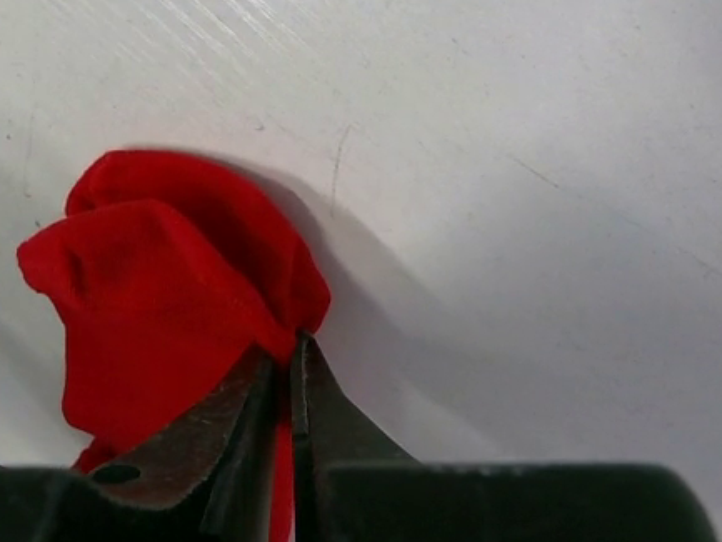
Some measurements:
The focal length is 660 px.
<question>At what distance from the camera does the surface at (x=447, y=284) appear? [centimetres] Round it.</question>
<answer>approximately 14 centimetres</answer>
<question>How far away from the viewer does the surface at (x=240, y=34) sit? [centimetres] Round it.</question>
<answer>approximately 12 centimetres</answer>
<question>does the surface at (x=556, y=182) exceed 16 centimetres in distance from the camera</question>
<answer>no</answer>
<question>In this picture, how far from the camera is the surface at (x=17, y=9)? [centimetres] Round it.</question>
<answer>approximately 14 centimetres</answer>
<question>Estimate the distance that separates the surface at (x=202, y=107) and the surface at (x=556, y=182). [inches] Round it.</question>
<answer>approximately 3 inches</answer>
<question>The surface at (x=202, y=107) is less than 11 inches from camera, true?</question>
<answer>yes</answer>
